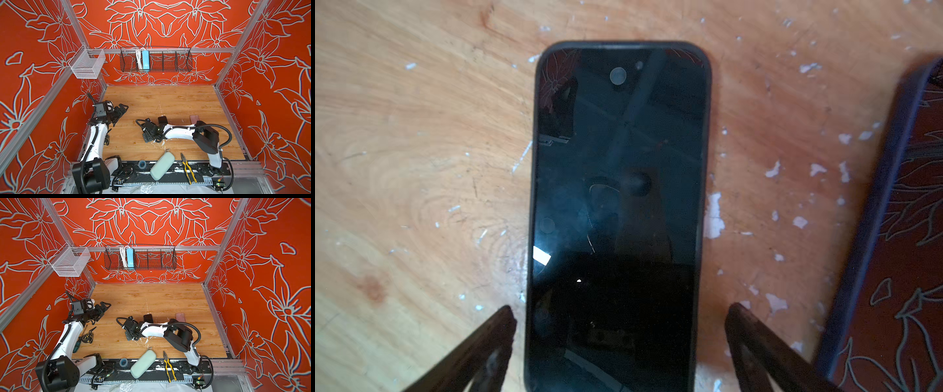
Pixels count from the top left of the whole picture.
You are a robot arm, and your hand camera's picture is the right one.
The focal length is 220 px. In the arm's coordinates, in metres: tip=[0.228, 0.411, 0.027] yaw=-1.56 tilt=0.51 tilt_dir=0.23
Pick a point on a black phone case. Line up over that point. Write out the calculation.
Black phone case: at (707, 142)
Spot straight below the gripper: (620, 311)
Offset right in the picture ≈ 0.040 m
Offset up in the picture ≈ 0.071 m
Picture right, in the arm's axes = (cos(yaw), sin(yaw)) = (cos(-1.56), sin(-1.56)) = (0.011, -1.000)
Picture up, in the arm's axes = (-sin(yaw), cos(yaw)) = (1.000, 0.011)
Move = offset right * picture right + offset up * picture up = 0.040 * (0.011, -1.000) + 0.071 * (1.000, 0.011) = (0.071, -0.039) m
Target = tip + move = (0.228, 0.411) + (0.071, -0.039) = (0.299, 0.372) m
Distance to move = sqrt(0.071^2 + (-0.039)^2) = 0.081 m
Already lined up (within 0.02 m)? 0.081 >= 0.02, so no
